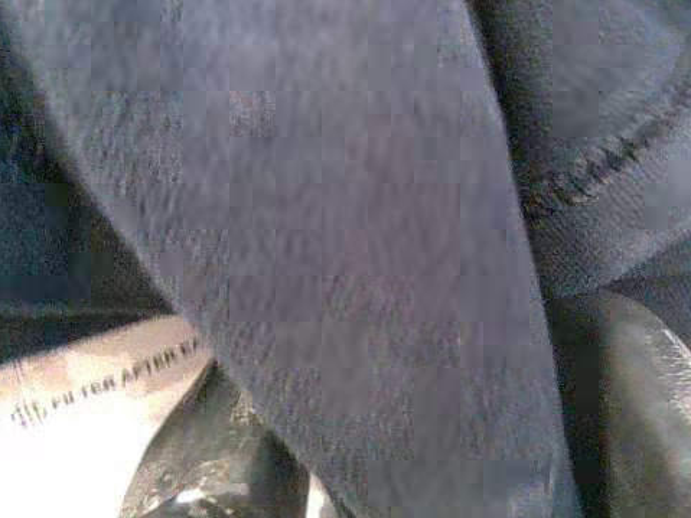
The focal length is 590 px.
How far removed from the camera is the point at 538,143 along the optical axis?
0.072 metres

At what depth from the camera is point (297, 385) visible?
0.186 ft

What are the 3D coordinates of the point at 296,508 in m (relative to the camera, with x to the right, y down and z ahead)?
(-0.005, 0.027, 0.065)

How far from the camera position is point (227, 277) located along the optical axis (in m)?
0.055

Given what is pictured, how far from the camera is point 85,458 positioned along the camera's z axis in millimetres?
105

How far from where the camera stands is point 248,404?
6.4 cm

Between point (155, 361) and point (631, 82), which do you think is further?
point (155, 361)

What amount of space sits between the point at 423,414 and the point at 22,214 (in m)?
0.049

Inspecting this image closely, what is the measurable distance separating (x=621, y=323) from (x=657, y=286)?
2.8 centimetres

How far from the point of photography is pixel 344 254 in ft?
0.180

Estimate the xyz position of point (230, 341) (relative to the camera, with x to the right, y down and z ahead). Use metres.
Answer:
(-0.011, 0.008, 0.057)

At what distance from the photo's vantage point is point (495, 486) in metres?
0.060

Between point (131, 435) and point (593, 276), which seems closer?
point (593, 276)

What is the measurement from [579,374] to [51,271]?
2.62 inches

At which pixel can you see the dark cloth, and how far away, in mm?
(339,222), 55 mm

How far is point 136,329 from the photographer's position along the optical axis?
0.101 meters

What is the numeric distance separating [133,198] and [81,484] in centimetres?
7.3

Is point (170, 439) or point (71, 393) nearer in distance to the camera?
point (170, 439)
